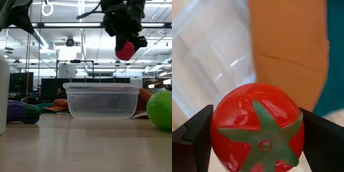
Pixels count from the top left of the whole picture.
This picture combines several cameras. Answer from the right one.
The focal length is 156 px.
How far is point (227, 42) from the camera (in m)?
0.273
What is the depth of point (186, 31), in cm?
28.8
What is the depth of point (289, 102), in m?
0.084
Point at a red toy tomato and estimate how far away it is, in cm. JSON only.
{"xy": [256, 129], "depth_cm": 7.5}
